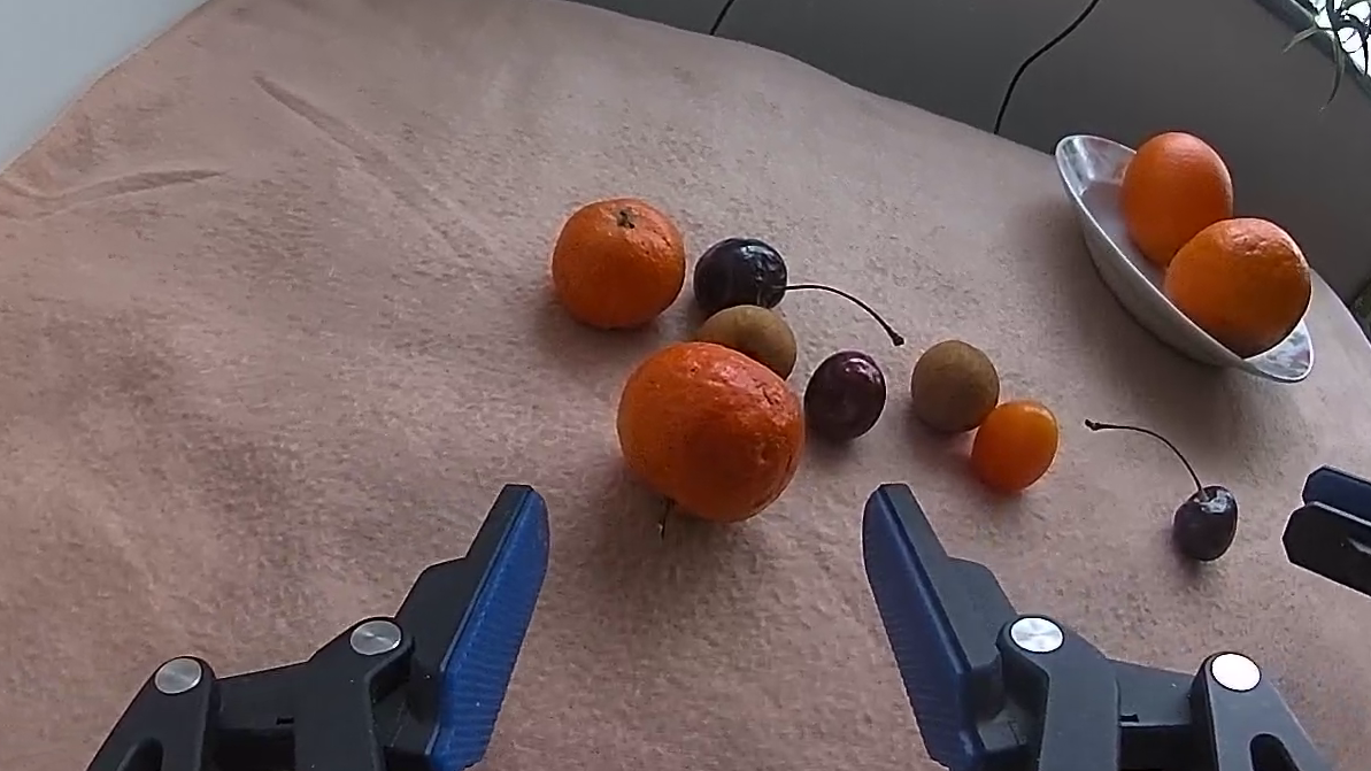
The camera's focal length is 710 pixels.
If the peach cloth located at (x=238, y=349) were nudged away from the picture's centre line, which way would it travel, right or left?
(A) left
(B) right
(A)
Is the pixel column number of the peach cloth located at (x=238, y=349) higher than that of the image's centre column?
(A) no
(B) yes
(A)
